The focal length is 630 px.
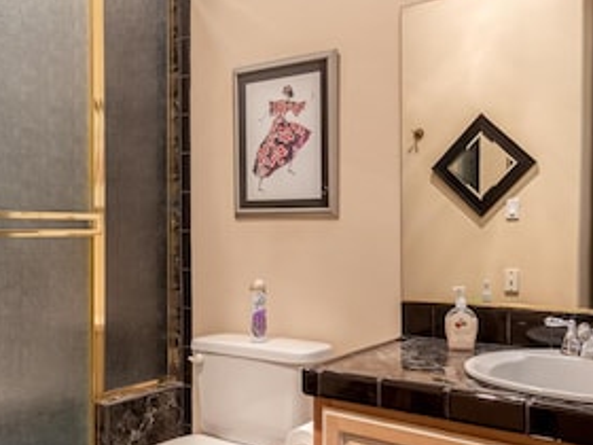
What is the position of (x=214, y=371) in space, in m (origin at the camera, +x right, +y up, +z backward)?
(-0.28, -0.52, -2.16)

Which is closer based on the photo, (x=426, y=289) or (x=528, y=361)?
(x=528, y=361)

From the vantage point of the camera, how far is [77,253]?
219cm

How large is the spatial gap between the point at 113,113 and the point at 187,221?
0.50 m

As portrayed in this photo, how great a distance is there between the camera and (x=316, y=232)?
2164 millimetres

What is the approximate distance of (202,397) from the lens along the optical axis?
7.20 ft

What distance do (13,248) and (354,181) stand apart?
3.65 ft

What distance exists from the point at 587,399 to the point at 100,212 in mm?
1689

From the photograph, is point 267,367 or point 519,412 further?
point 267,367

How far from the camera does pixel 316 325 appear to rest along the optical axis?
2.16 m

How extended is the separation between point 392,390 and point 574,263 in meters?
0.69

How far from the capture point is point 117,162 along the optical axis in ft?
7.70

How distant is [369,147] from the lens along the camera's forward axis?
2047 millimetres

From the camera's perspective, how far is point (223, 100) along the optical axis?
95.2 inches

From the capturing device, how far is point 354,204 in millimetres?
2075

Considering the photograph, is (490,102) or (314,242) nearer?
(490,102)

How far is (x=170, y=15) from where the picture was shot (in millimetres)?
2537

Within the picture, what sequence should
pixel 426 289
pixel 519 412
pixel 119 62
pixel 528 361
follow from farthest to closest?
pixel 119 62
pixel 426 289
pixel 528 361
pixel 519 412

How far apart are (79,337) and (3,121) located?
769mm

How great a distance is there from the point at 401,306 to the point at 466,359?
39cm

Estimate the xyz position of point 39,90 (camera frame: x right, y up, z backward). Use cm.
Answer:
(-85, 43, -207)

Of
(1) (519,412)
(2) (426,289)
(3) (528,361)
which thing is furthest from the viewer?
(2) (426,289)

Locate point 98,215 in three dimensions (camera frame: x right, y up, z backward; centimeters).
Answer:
(-71, 3, -224)
